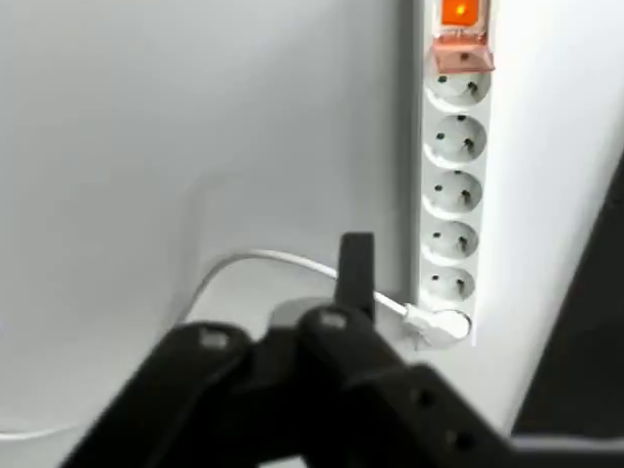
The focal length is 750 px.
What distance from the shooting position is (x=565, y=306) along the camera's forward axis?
61.8 cm

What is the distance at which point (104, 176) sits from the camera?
1.747 ft

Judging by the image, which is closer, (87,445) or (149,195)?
(87,445)

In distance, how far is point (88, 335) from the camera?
0.630 metres

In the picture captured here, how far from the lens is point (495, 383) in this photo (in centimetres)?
67.9

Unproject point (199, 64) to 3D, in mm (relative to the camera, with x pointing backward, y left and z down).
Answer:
(-478, 71, -108)

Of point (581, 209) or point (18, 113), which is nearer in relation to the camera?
point (18, 113)

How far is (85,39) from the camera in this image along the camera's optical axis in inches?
18.47

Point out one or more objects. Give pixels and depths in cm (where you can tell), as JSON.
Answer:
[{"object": "white plug", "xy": [440, 325], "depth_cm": 56.8}, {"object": "clear reddish flip cover", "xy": [461, 57]}]

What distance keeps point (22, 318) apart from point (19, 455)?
0.182 metres

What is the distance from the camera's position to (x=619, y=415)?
0.710 metres

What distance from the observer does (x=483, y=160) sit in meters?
0.476

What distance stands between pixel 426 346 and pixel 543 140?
8.03 inches

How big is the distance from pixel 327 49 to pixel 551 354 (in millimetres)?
353

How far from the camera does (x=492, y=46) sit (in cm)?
42.4

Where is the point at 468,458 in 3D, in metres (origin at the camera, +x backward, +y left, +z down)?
(-0.085, -0.018, 0.025)

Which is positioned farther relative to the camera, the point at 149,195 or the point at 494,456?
the point at 149,195

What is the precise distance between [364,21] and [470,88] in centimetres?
7.8
